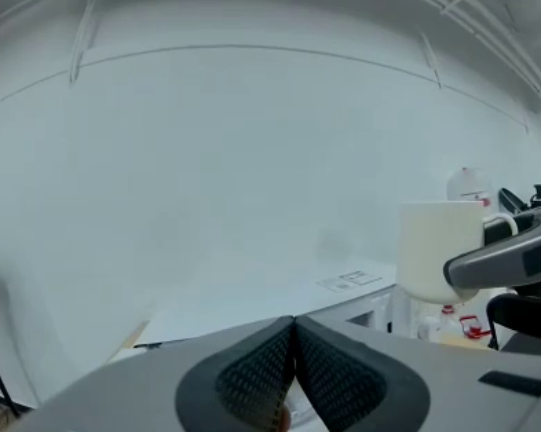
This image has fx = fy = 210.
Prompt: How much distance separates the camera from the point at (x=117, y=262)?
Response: 32.2 in

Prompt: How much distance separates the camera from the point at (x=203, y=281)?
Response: 34.5 in

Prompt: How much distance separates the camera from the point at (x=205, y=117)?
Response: 36.6 in

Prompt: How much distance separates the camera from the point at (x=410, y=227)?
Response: 6.7 in

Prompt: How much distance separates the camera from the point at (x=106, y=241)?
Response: 32.1 in

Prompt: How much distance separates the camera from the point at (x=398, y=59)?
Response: 47.0 in

